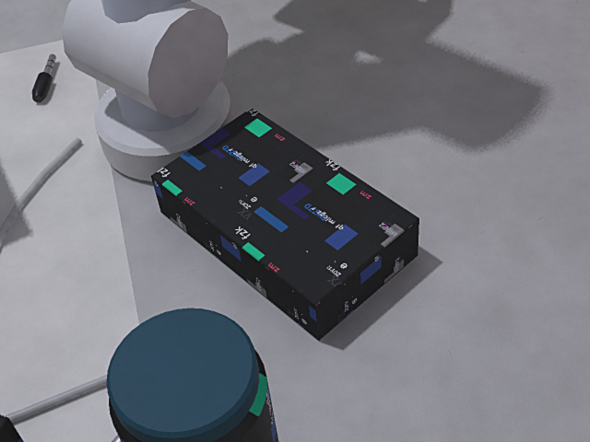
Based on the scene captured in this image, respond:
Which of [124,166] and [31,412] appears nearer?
[31,412]

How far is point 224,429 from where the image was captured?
1.351 feet

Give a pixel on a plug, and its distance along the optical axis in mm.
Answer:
[43,81], 765 mm

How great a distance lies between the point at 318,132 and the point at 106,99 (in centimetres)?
17.0

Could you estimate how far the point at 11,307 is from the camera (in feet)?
2.04

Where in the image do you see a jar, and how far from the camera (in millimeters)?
(189, 382), 420 millimeters

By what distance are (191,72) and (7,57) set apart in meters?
0.26

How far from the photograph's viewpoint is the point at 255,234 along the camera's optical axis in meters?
0.59

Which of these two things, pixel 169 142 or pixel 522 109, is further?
pixel 522 109

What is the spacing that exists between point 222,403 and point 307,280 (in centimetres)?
16.7

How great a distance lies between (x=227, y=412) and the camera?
408 mm

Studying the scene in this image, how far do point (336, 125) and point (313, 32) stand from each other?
0.13 metres

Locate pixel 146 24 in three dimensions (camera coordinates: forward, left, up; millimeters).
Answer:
(607, 101, 134)

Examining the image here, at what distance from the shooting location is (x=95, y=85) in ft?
2.55

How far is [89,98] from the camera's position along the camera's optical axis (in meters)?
0.77

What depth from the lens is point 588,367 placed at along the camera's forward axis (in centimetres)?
55.5

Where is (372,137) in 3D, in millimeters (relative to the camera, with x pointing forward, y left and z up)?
(707, -62, 66)

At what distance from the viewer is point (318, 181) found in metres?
0.62
